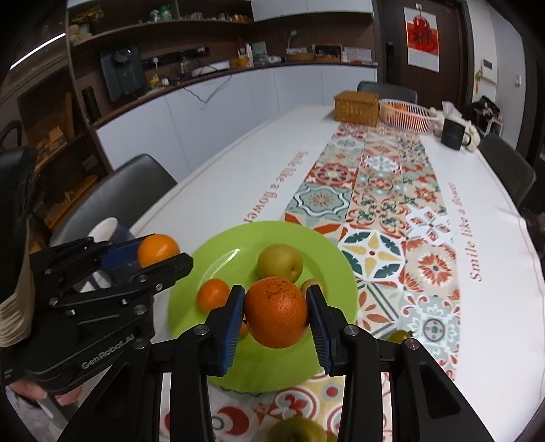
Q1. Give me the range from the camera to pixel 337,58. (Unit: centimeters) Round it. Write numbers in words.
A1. One hundred twenty-six centimetres.

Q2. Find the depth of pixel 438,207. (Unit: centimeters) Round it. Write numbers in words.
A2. Thirty centimetres.

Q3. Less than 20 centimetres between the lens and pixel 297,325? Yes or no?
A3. Yes.

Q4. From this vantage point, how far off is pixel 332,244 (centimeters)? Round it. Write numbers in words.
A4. Twenty-five centimetres.

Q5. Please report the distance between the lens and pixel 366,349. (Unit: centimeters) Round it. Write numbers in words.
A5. Six centimetres.

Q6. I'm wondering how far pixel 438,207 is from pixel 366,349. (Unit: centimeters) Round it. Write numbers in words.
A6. Thirty-eight centimetres.

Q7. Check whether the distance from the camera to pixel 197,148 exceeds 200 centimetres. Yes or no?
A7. No.

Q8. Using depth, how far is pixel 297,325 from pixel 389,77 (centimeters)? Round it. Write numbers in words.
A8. Two hundred thirty centimetres.

